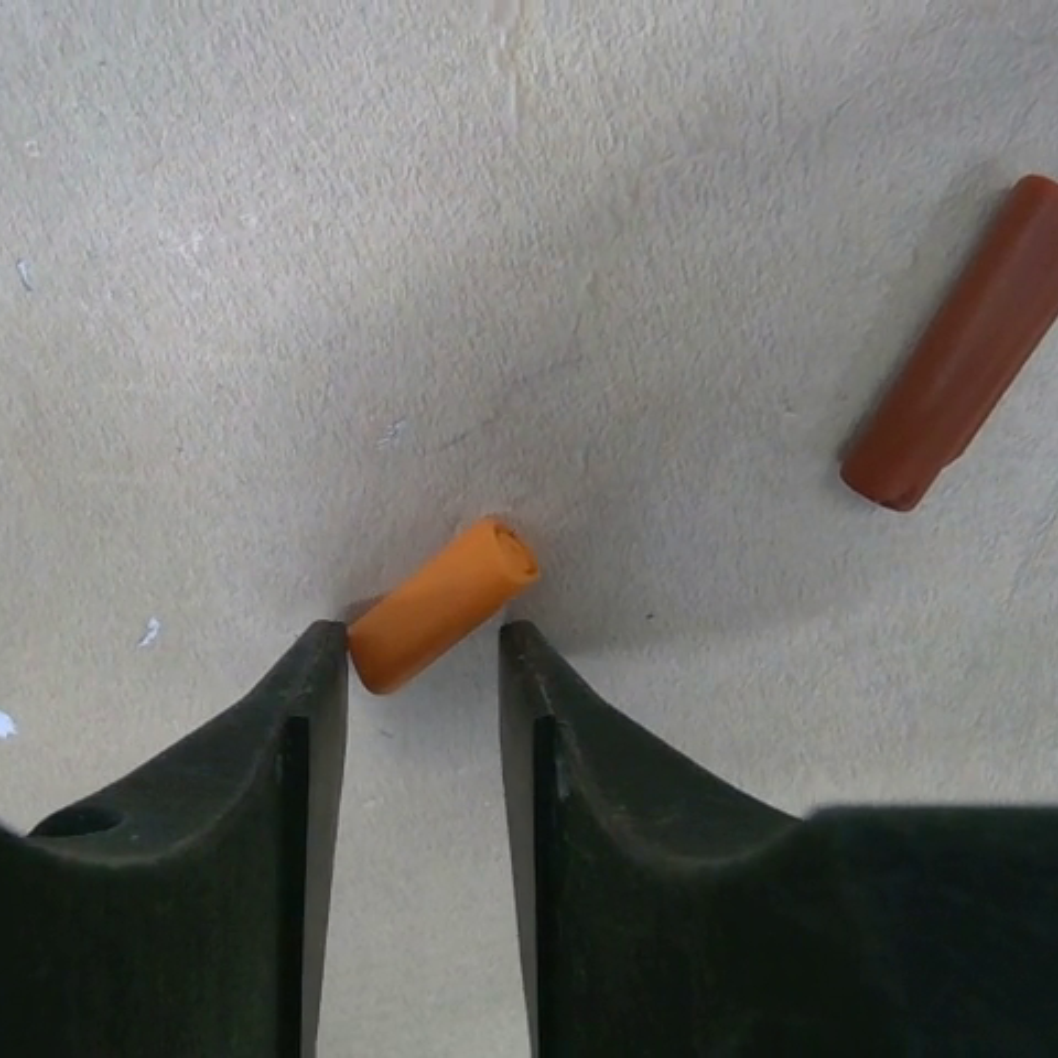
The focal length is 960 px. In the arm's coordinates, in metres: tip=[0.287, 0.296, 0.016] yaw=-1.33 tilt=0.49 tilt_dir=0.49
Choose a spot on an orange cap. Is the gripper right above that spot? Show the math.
Orange cap: at (481, 567)
Going straight down, the gripper lands at: (422, 643)
Gap right in the picture ≈ 0.009 m
Gap up in the picture ≈ 0.016 m
Picture right, in the arm's axes = (cos(yaw), sin(yaw)) = (cos(-1.33), sin(-1.33)) = (0.238, -0.971)
Picture up, in the arm's axes = (-sin(yaw), cos(yaw)) = (0.971, 0.238)
Move = gap right · picture right + gap up · picture up = 0.009 · (0.238, -0.971) + 0.016 · (0.971, 0.238) = (0.018, -0.005) m
New position = tip + move = (0.287, 0.296) + (0.018, -0.005) = (0.305, 0.291) m
Distance to move = √(0.018² + (-0.005)²) = 0.019 m
Lined up (within 0.02 m)? 0.019 < 0.02, so yes
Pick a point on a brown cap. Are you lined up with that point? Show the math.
Brown cap: at (1048, 232)
Going straight down, the gripper lands at: (422, 643)
Gap right in the picture ≈ 0.074 m
Gap up in the picture ≈ 0.063 m
Picture right, in the arm's axes = (cos(yaw), sin(yaw)) = (cos(-1.33), sin(-1.33)) = (0.238, -0.971)
Picture up, in the arm's axes = (-sin(yaw), cos(yaw)) = (0.971, 0.238)
Move = gap right · picture right + gap up · picture up = 0.074 · (0.238, -0.971) + 0.063 · (0.971, 0.238) = (0.079, -0.057) m
New position = tip + move = (0.287, 0.296) + (0.079, -0.057) = (0.366, 0.239) m
Distance to move = √(0.079² + (-0.057)²) = 0.097 m
Lined up (within 0.02 m)? 0.097 ≥ 0.02, so no
